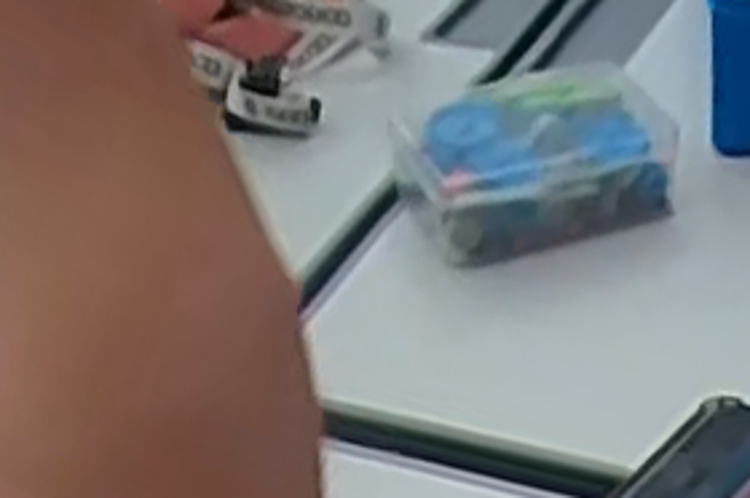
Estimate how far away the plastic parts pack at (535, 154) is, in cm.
64.6
